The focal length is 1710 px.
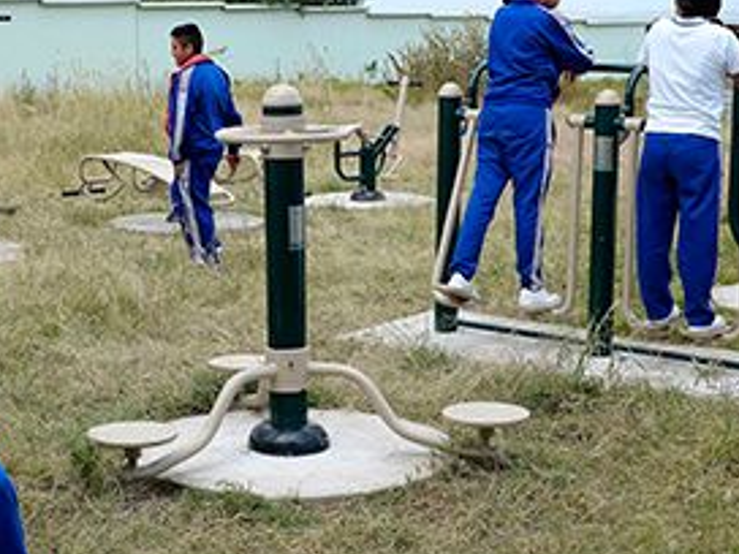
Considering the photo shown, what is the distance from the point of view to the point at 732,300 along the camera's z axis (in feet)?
26.3

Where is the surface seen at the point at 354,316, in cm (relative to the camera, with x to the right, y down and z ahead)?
(-7, 18, 779)

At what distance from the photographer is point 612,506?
4884mm

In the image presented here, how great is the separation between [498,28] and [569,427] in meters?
2.17

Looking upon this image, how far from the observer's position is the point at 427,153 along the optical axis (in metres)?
16.0

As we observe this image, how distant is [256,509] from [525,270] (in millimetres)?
3106

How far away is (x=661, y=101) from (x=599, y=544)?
2.60m

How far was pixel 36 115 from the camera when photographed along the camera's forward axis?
1542 centimetres

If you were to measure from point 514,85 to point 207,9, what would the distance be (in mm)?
25733

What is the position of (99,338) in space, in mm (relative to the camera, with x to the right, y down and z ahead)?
(-1155, 261, 7234)

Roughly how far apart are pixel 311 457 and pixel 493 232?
516cm

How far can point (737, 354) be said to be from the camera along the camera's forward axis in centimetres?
667

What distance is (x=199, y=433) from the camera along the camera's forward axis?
511 cm

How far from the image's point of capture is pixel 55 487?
198 inches

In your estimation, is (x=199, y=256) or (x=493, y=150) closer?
(x=493, y=150)

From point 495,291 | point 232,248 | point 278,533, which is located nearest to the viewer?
point 278,533

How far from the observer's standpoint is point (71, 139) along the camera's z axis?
14021mm

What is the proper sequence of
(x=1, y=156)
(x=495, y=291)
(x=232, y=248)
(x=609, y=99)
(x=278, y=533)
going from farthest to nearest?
(x=1, y=156) → (x=232, y=248) → (x=495, y=291) → (x=609, y=99) → (x=278, y=533)

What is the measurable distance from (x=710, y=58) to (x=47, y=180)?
23.2 ft

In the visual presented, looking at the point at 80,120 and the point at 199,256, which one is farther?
the point at 80,120

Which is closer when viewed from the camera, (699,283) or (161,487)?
(161,487)

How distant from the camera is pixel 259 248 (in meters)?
9.98

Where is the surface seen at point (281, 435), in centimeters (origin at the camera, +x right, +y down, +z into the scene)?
(-28, 50, 536)
